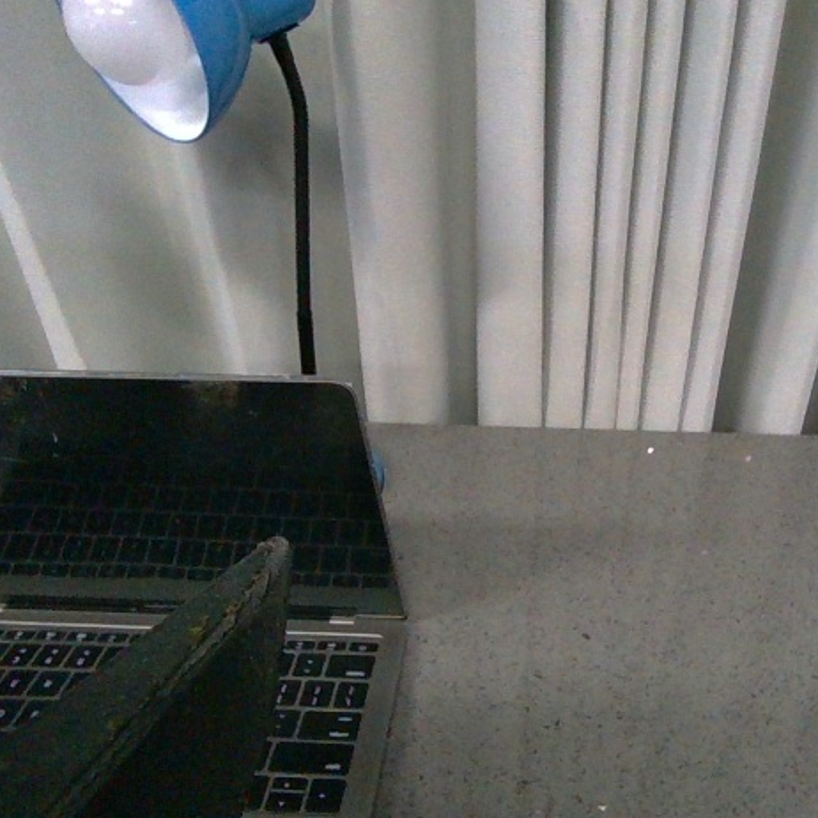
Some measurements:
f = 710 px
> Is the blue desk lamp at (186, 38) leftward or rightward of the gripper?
left
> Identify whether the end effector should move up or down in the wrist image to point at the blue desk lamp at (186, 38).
up
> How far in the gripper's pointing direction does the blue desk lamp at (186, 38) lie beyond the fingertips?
approximately 32.0 cm
